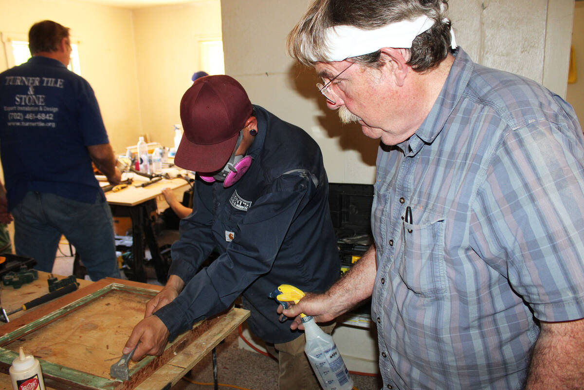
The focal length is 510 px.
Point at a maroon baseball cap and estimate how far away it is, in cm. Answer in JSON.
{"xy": [210, 123], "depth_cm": 103.8}
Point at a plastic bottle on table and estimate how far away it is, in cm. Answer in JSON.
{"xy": [143, 156], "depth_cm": 260.6}
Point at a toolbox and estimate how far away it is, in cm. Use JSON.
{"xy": [351, 219], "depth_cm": 158.5}
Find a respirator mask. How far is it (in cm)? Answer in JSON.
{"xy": [231, 167], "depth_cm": 110.1}
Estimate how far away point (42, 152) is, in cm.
165.3
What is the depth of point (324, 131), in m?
1.571
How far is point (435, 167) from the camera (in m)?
0.777
